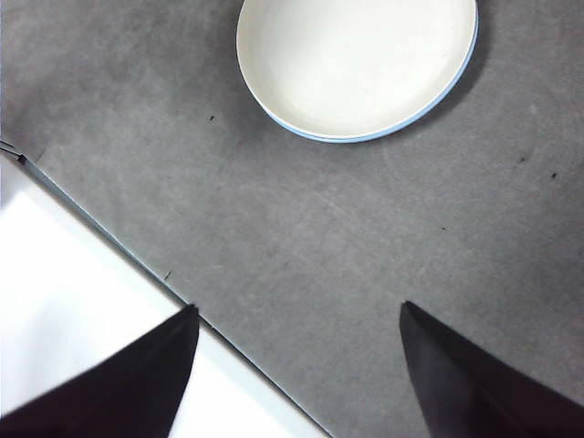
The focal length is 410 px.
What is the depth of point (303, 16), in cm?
39.2
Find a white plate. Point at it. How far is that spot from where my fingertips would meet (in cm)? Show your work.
Where the fingertips would meet: at (302, 316), depth ≈ 12.3 cm
White plate: at (341, 70), depth ≈ 36.8 cm
Ahead = object depth - fingertip depth = 36.8 - 12.3 = 24.5 cm
Right of the fingertips ≈ 3.7 cm
Down from the fingertips ≈ -16.1 cm
Distance = √(ahead² + right² + down²) = √(24.5² + 3.7² + (-16.1)²) = 29.5 cm
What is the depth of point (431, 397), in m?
0.100
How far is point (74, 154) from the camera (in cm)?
44.3
